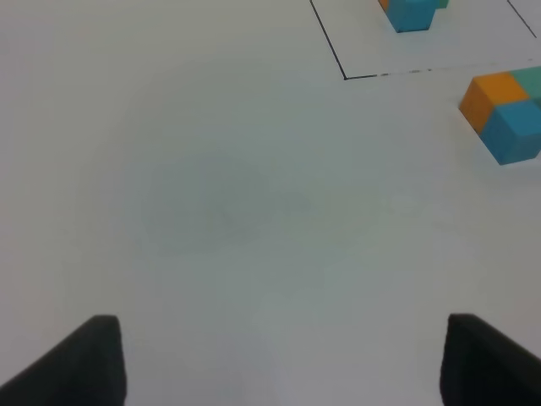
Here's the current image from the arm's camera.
In the comparison between the surface at (x=476, y=20) and the surface at (x=73, y=389), the closer to the camera is the surface at (x=73, y=389).
The camera depth at the surface at (x=69, y=174) is 0.437m.
From the lens, the surface at (x=144, y=60) is about 0.532m away.
Between the surface at (x=511, y=216) and the surface at (x=19, y=148), the distance is 0.428m.
The distance from the camera to the surface at (x=19, y=148) is 0.450m.
